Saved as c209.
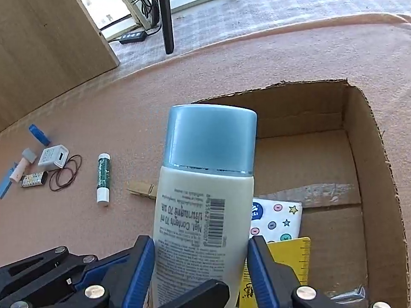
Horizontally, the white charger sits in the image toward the left.
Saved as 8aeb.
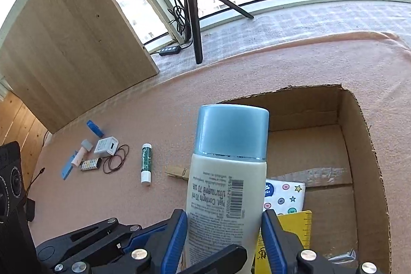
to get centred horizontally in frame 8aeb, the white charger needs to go right.
